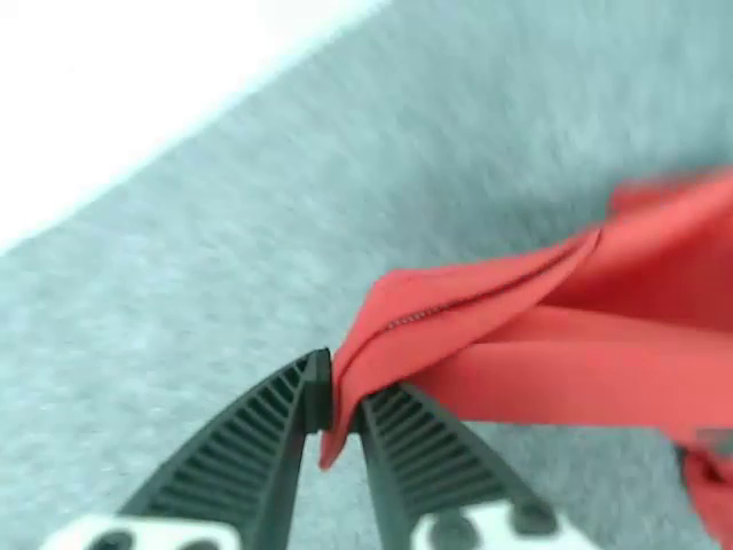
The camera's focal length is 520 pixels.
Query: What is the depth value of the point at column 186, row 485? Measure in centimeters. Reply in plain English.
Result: The point at column 186, row 485 has a depth from the camera of 8.6 cm.
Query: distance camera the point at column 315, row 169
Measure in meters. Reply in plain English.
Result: The estimated depth of the point at column 315, row 169 from the camera is 0.346 m.
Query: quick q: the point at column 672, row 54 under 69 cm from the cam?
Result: yes
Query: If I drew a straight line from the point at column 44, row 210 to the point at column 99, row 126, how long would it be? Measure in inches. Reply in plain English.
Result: The estimated distance from the point at column 99, row 126 to the point at column 44, row 210 is 3.1 in.
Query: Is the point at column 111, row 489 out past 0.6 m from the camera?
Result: no
